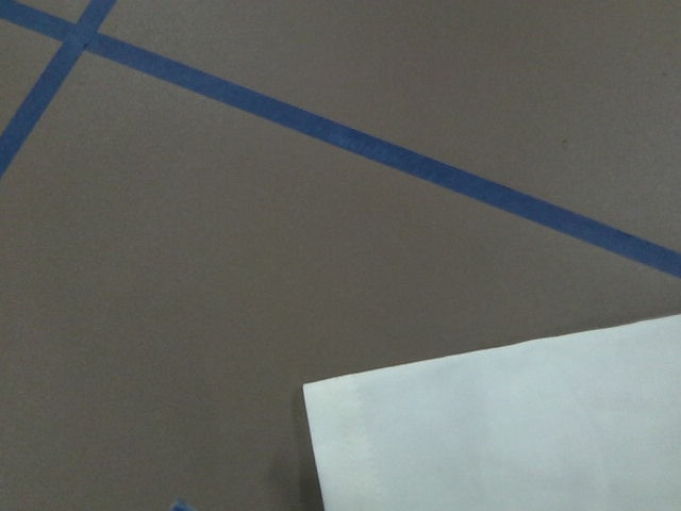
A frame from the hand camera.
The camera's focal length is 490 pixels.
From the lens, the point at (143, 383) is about 17 cm away.
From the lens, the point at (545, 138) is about 21 cm away.
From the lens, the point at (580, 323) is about 18 cm away.
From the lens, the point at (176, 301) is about 18 cm away.
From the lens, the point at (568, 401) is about 18 cm away.
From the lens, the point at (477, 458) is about 17 cm away.
